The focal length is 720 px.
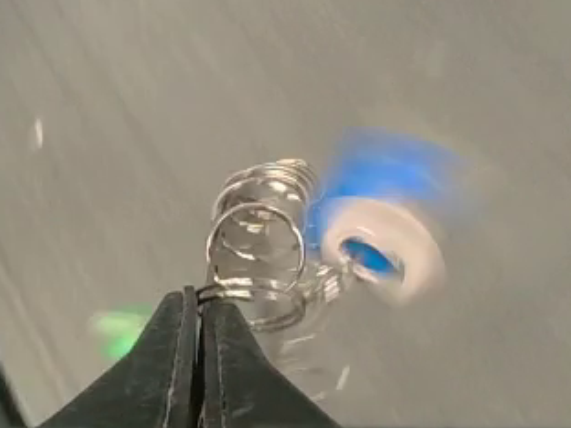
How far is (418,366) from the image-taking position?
46.3 centimetres

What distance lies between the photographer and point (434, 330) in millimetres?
470

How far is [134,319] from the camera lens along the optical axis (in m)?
0.472

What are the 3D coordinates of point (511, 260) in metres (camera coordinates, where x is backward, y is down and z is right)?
(-0.484, 0.031, 0.146)

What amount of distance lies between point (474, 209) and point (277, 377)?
41.6 cm

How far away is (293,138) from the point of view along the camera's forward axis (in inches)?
20.08

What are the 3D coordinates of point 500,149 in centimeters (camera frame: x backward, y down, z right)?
(-50.7, -4.4, 14.6)

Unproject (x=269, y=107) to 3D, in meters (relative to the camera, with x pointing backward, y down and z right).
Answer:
(-0.517, -0.076, -0.012)

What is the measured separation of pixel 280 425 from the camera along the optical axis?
3.17 inches

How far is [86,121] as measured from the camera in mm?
515

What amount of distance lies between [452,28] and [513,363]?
24.0cm

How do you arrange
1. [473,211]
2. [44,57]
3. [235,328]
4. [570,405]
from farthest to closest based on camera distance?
[44,57] > [473,211] > [570,405] > [235,328]

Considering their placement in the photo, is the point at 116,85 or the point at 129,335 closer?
the point at 129,335

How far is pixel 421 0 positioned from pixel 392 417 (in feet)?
0.983

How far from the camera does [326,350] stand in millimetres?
466

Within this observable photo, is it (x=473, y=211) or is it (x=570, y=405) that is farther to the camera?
(x=473, y=211)

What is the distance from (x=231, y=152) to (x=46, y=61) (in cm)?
16.1

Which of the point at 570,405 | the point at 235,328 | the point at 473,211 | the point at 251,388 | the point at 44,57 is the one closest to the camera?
the point at 251,388

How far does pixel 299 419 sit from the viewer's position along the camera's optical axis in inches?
3.31

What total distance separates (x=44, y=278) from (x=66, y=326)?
0.038 metres

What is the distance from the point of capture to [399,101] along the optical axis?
518 mm

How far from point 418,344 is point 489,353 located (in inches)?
1.75

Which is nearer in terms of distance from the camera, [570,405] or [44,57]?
[570,405]
